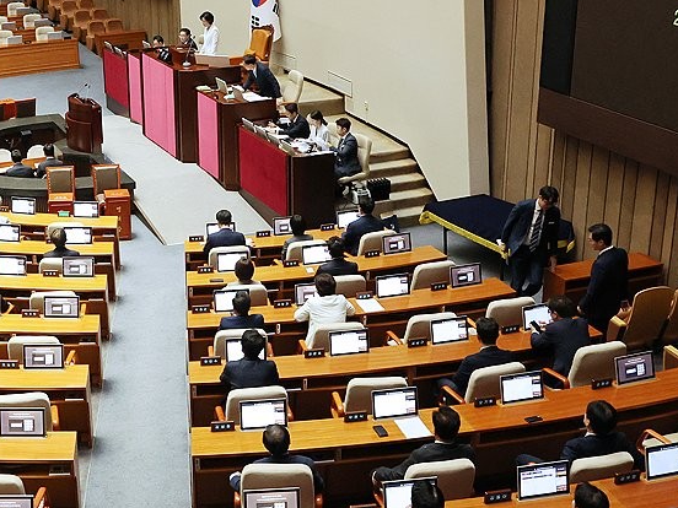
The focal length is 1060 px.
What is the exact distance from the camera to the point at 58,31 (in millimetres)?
21194

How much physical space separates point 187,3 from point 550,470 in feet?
44.7

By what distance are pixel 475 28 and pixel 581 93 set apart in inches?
69.6

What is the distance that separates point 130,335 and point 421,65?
473cm

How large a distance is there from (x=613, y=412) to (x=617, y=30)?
430cm

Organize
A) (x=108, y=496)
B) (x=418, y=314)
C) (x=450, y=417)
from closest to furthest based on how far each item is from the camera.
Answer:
(x=450, y=417), (x=108, y=496), (x=418, y=314)

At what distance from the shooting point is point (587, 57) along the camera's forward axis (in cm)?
952

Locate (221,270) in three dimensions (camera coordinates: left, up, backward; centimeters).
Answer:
(100, -14, -905)

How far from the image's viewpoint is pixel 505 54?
11.0m

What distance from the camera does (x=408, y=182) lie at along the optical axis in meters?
12.2

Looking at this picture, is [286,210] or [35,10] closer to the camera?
[286,210]

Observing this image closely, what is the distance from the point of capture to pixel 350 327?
7481 mm

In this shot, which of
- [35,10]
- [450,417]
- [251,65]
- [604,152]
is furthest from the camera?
[35,10]

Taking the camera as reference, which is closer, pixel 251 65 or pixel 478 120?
pixel 478 120

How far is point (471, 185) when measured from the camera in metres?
11.6

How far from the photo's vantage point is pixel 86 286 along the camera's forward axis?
907cm

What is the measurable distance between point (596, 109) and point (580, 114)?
23 centimetres

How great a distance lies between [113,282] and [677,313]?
4935 millimetres

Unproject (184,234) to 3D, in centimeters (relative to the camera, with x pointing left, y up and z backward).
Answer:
(170, 21, -1164)

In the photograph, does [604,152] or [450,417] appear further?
[604,152]

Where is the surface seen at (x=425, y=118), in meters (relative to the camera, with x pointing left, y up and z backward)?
(-0.95, 1.52, -11.99)

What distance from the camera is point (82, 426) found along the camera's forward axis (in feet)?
23.4

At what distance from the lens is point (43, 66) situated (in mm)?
20078
